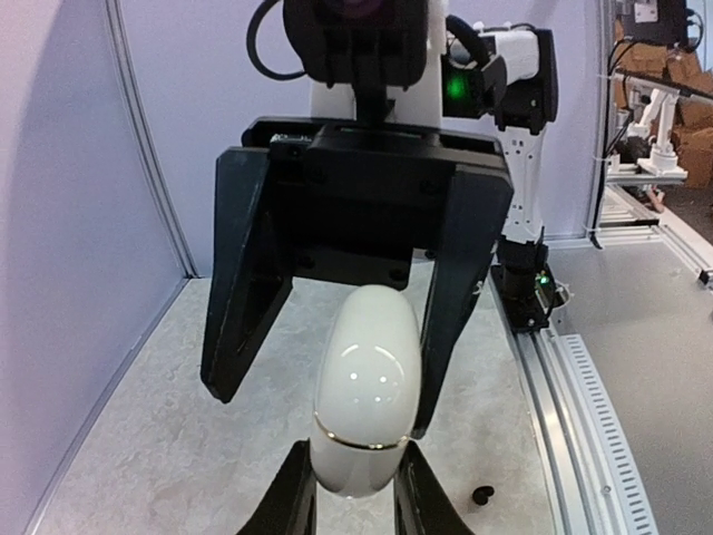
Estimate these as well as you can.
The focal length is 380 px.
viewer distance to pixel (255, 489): 41.5 cm
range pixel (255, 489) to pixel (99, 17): 94.9 cm
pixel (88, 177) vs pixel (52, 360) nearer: pixel (52, 360)
